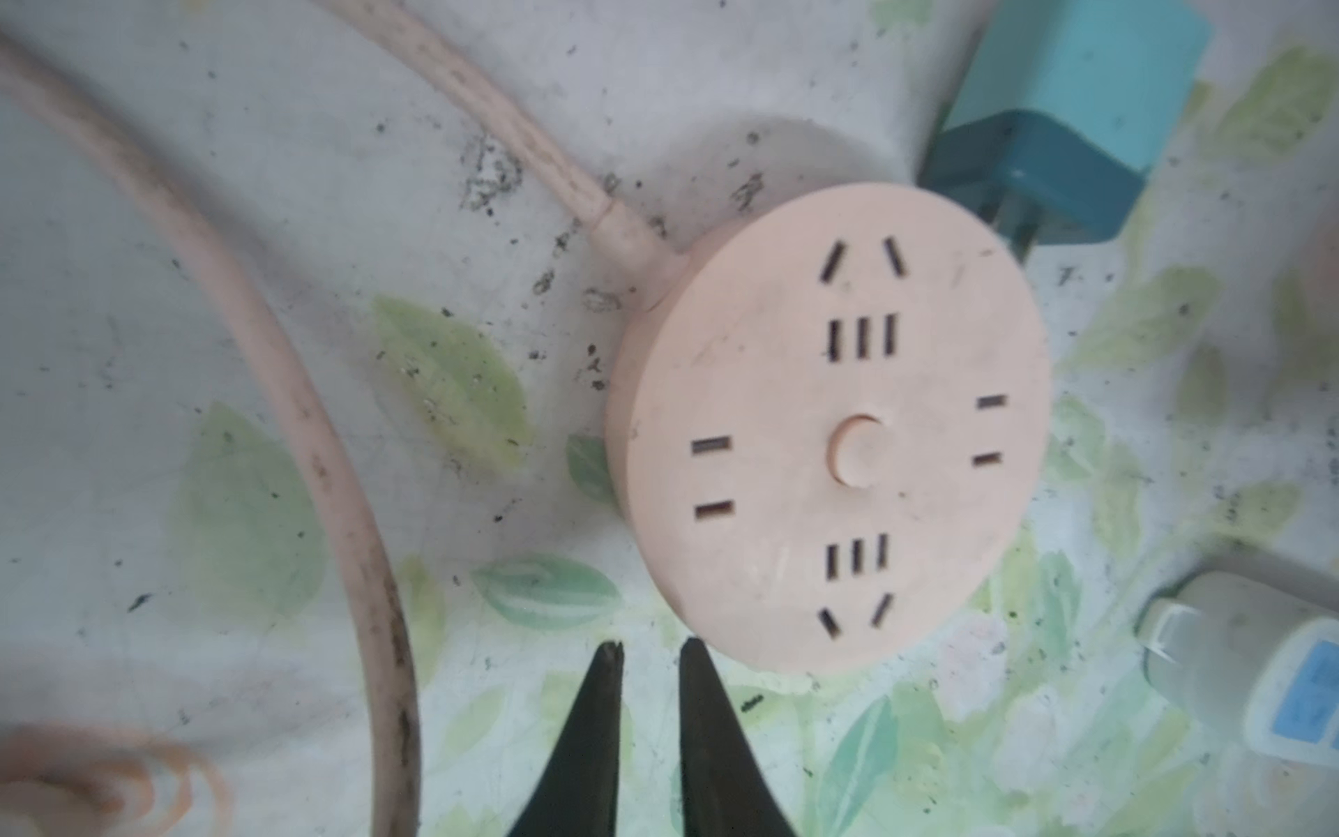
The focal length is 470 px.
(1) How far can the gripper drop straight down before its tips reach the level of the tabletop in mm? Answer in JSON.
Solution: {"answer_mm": 31}
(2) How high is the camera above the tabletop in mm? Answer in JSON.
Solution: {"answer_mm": 112}
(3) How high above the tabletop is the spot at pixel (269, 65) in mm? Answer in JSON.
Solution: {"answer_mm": 0}
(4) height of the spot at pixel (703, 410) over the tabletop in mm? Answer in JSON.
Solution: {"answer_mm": 30}
